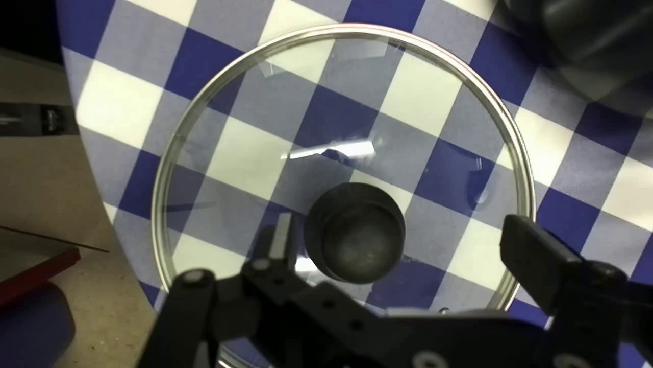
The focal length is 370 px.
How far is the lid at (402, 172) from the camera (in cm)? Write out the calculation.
Actual size ≈ 24.0 cm
Edge pixels: (169, 144), (532, 188)
Size in pixels = √((532 - 169)² + (188 - 144)²) = 366 px
Depth = focal length · actual size / size in pixels = 370 · 24.0 / 366 = 24.3 cm
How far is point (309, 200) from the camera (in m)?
0.250
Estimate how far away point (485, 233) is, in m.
0.264
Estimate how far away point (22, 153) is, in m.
0.937
